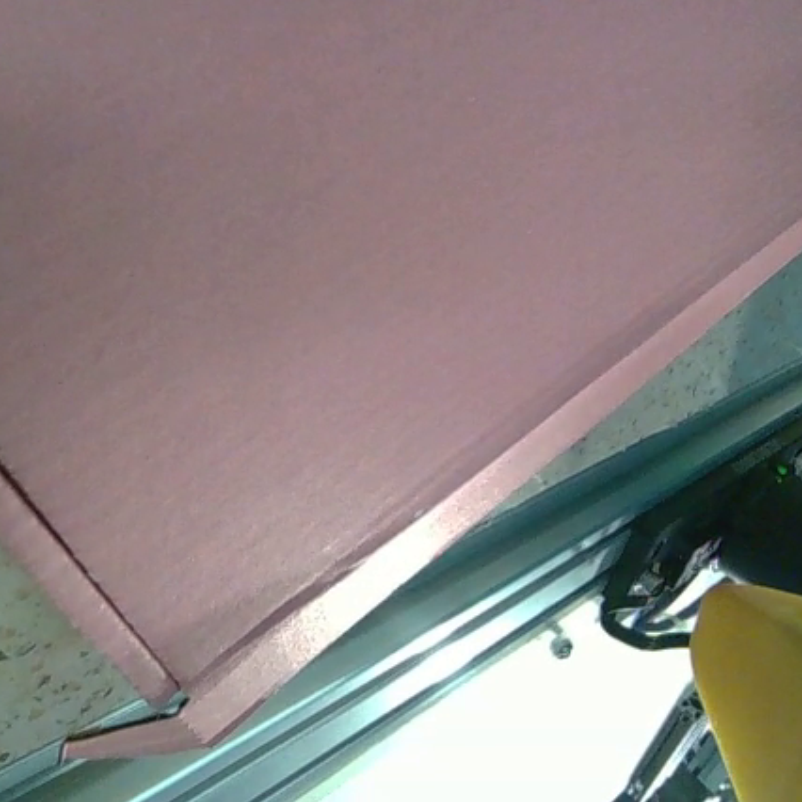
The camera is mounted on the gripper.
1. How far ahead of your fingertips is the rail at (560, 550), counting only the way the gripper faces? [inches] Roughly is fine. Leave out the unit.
6
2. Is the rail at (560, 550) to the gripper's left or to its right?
right
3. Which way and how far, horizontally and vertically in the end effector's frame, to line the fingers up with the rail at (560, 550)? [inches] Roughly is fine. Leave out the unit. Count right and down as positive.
4, 5
